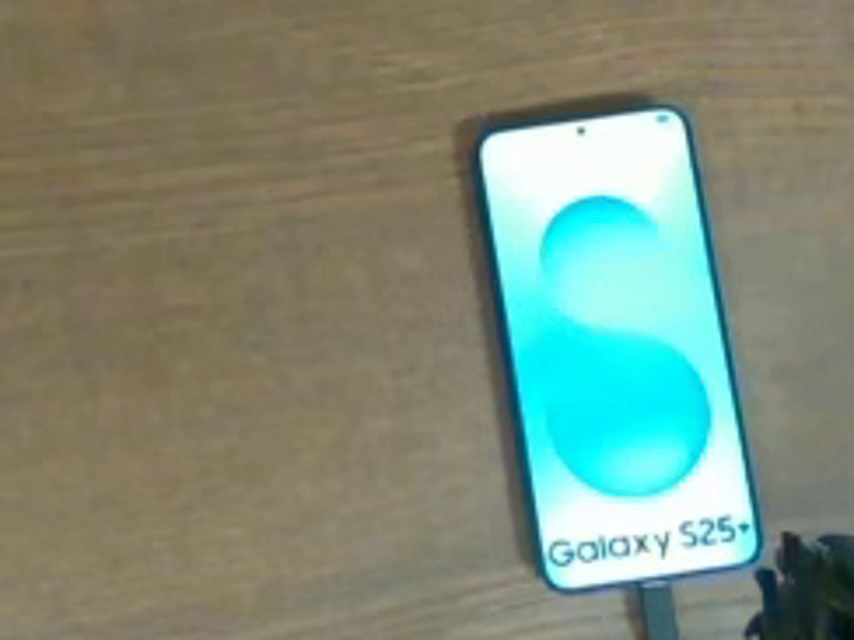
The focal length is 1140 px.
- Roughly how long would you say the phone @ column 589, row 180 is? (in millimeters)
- 159mm
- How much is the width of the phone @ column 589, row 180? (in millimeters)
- 77mm
